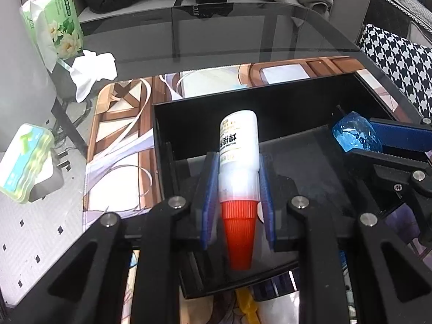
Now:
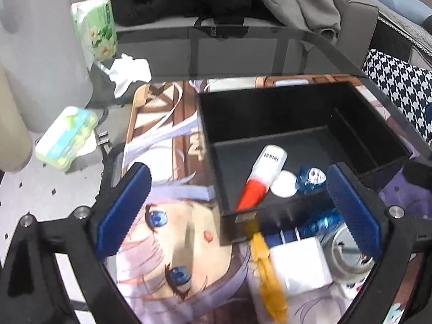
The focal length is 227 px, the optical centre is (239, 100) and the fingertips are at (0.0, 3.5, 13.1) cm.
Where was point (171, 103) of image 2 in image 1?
[138, 106]
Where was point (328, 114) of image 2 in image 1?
[328, 112]
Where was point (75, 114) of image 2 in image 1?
[28, 133]
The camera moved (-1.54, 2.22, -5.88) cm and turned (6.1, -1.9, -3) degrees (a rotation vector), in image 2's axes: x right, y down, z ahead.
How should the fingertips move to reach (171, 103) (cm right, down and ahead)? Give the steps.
Same point in image 1: (138, 106)
Lens distortion: too large to triangulate
Depth ≈ 30.2 cm
Right of the camera ≈ -9.3 cm
Down from the camera ≈ 0.4 cm
From the fingertips = (right, down, depth) - fingertips = (-9.3, 0.4, 30.2) - (0.0, 3.5, 13.1) = (-9.3, -3.1, 17.1) cm
If I closed now, would that point be between the fingertips? no
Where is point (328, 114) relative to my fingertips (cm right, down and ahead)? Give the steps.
Same point in image 1: (328, 112)
Lens distortion: small
With the camera's turn undone = (328, 112) rotated by (-6.1, 1.9, 3) degrees = (337, 142)
Disparity in y = 142 - 114 = 28 px
Pixels from centre = 142 - 100 = 42 px
Depth = (focal length · move down - pixels from centre · move ahead) / disparity = (227 · 2.22 - 42 · (-5.88)) / 28 = (503.94 - (-246.96)) / 28 = 750.9 / 28 = 26.8 cm
Right of the camera ≈ 11.1 cm
Down from the camera ≈ 1.8 cm
From the fingertips = (right, down, depth) - fingertips = (11.1, 1.8, 26.8) - (0.0, 3.5, 13.1) = (11.1, -1.7, 13.7) cm
If I closed now, would that point be between the fingertips? no
